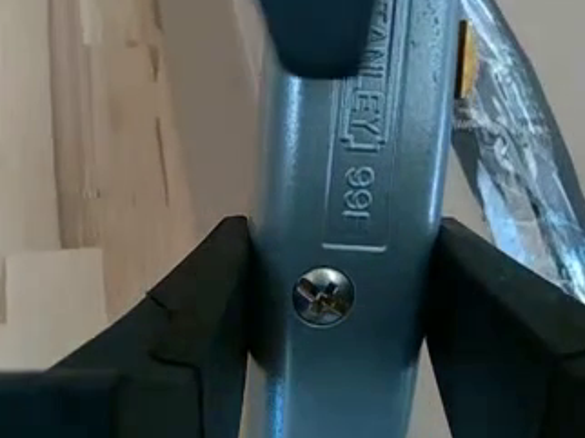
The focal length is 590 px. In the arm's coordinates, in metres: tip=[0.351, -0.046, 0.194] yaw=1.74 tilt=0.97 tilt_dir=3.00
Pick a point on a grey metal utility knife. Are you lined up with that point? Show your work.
Grey metal utility knife: at (366, 160)
Where the gripper would land if lowered vertically: (339, 245)
Offset right in the picture ≈ -0.009 m (as if seen from straight overhead; perspective puts the point's pixel right of the landing spot)
Offset up in the picture ≈ 0.003 m
Picture right, in the arm's axes = (cos(yaw), sin(yaw)) = (cos(1.74), sin(1.74)) = (-0.168, 0.986)
Picture up, in the arm's axes = (-sin(yaw), cos(yaw)) = (-0.986, -0.168)
Move = offset right × picture right + offset up × picture up = -0.009 × (-0.168, 0.986) + 0.003 × (-0.986, -0.168) = (-0.001, -0.009) m
New position = tip + move = (0.351, -0.046) + (-0.001, -0.009) = (0.350, -0.055) m
Length of the move = √((-0.001)² + (-0.009)²) = 0.009 m
Lined up (within 0.02 m)? 0.009 < 0.02, so yes
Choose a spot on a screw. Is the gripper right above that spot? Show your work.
Screw: at (322, 295)
Where the gripper would land if lowered vertically: (339, 245)
Offset right in the picture ≈ -0.008 m
Offset up in the picture ≈ -0.013 m
Picture right, in the arm's axes = (cos(yaw), sin(yaw)) = (cos(1.74), sin(1.74)) = (-0.168, 0.986)
Picture up, in the arm's axes = (-sin(yaw), cos(yaw)) = (-0.986, -0.168)
Move = offset right × picture right + offset up × picture up = -0.008 × (-0.168, 0.986) + (-0.013) × (-0.986, -0.168) = (0.014, -0.006) m
New position = tip + move = (0.351, -0.046) + (0.014, -0.006) = (0.365, -0.052) m
Length of the move = √(0.014² + (-0.006)²) = 0.015 m
Lined up (within 0.02 m)? 0.015 < 0.02, so yes
